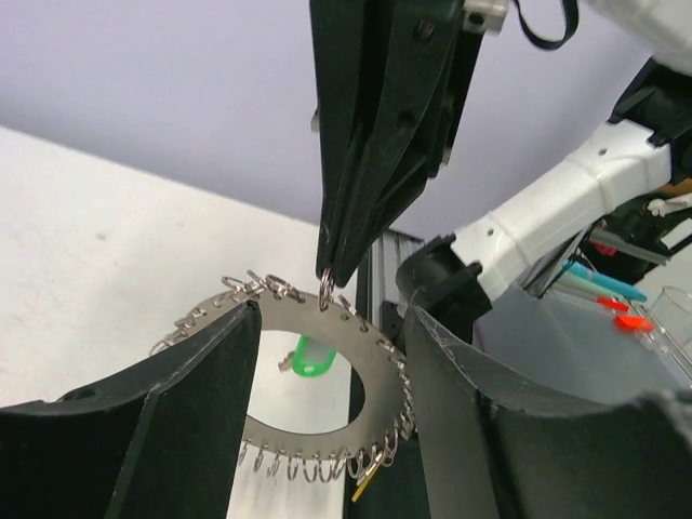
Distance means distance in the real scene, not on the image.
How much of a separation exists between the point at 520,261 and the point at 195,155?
52.1 centimetres

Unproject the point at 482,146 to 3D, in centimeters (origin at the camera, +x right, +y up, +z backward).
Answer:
(21.2, 18.0, -64.6)

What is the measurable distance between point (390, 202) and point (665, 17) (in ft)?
0.761

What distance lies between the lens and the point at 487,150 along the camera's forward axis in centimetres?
65.0

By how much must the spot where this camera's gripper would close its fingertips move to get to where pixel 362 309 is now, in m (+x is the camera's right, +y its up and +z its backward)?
(0.029, -0.041, -0.399)

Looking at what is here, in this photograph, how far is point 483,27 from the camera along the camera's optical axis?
0.164 metres

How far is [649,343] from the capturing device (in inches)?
28.20

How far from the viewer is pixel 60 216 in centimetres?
50.2

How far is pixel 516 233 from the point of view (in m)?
0.379

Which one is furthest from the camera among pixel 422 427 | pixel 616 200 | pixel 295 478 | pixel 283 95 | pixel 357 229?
pixel 283 95

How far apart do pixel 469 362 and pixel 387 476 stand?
1.056 ft

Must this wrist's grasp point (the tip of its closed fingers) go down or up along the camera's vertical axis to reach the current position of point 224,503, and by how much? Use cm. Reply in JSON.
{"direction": "down", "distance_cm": 4.6}

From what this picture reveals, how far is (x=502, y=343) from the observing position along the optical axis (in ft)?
1.928

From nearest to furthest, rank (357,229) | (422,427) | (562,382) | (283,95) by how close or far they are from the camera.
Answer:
(422,427) → (357,229) → (562,382) → (283,95)

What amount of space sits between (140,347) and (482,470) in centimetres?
39.4

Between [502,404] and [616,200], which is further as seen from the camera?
[616,200]

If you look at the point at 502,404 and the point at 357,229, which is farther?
the point at 357,229

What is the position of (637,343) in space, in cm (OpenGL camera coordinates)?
(50.0, -13.5, -71.6)

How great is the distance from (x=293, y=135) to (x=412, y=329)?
22.64 inches

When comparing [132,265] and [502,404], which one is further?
[132,265]

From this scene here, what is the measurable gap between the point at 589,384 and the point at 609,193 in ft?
1.077

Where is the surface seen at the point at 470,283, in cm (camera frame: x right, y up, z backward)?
(11.3, -1.7, -37.8)

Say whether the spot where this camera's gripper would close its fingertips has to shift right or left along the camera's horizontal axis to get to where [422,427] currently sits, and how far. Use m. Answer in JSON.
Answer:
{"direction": "right", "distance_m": 0.026}

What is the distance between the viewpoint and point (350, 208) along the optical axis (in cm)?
19.0

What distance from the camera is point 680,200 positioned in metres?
1.157

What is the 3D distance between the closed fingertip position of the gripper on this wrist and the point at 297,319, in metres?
0.062

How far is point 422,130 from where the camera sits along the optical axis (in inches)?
7.70
